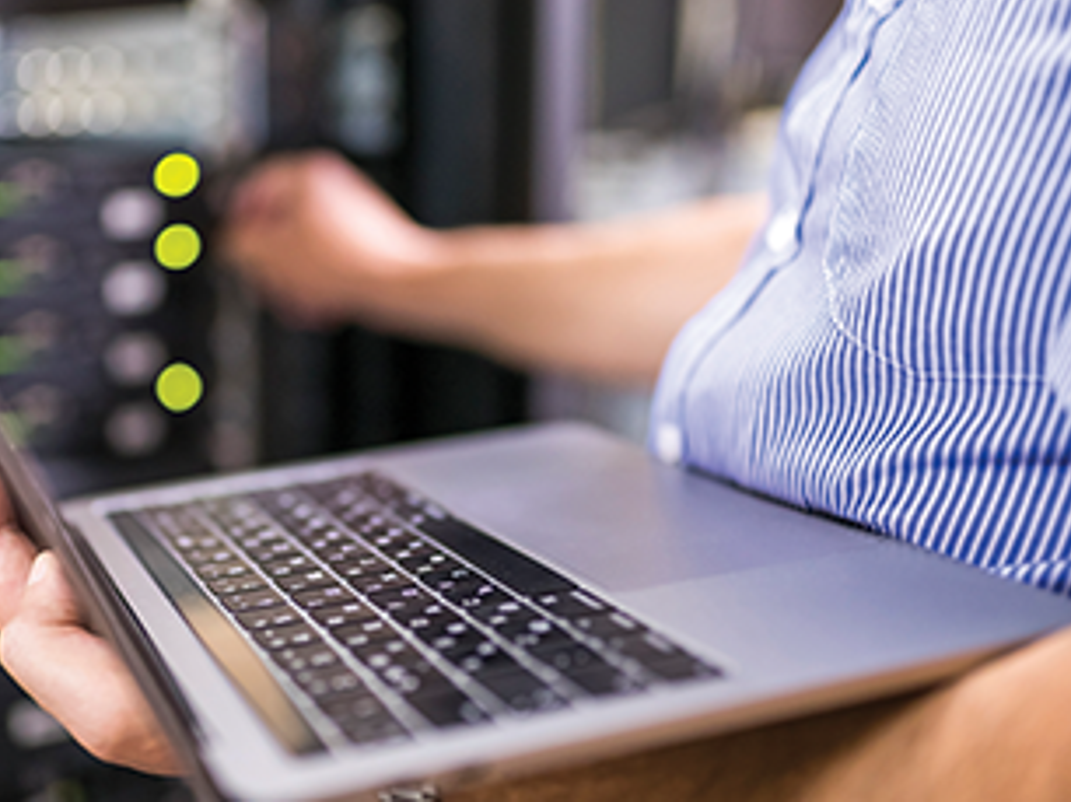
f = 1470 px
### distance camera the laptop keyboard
Roughly 480 mm.

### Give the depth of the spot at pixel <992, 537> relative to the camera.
Its depth is about 479 mm.

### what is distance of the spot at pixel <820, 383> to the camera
I'd say 535 mm.

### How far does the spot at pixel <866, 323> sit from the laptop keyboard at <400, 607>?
Approximately 192 mm.

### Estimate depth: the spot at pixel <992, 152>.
Roughly 463 mm.

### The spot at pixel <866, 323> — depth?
It's roughly 513 mm from the lens.

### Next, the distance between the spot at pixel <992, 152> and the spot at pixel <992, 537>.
Straight line: 124 mm.

